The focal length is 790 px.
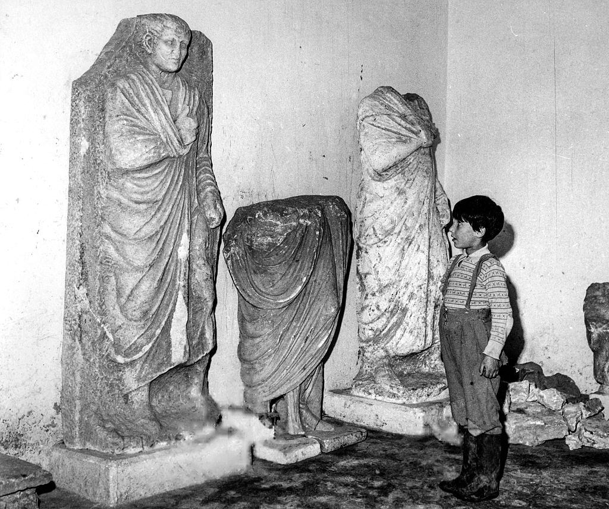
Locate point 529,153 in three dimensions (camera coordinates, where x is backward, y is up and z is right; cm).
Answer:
(-619, 80, 177)

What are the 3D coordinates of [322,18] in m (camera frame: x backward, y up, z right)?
(-5.54, 1.66, 0.13)

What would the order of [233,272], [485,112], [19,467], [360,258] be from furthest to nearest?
[485,112], [360,258], [233,272], [19,467]

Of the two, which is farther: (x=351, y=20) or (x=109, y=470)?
(x=351, y=20)

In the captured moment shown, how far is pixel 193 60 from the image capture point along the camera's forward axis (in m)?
4.41

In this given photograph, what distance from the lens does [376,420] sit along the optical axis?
5148 mm

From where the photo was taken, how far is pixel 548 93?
20.0ft

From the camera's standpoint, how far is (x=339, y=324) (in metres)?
5.62

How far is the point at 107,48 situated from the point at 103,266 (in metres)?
1.15

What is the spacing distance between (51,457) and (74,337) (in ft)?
2.03

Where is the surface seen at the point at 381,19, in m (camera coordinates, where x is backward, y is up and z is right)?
(-6.04, 1.81, 0.59)

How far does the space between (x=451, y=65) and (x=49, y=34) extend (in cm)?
370

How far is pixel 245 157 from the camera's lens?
5.02 metres

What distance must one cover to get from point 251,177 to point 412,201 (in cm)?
108

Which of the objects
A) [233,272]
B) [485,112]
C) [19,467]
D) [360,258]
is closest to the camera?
[19,467]

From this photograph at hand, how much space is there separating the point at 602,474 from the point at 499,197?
270 centimetres

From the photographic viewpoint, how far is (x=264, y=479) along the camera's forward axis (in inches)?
162

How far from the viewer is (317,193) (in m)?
5.52

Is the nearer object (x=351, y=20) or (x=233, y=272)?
(x=233, y=272)

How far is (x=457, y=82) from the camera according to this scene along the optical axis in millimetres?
6605

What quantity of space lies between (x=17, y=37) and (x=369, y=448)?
2.99m

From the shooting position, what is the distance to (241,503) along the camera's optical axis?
376 centimetres

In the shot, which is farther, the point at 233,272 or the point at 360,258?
the point at 360,258
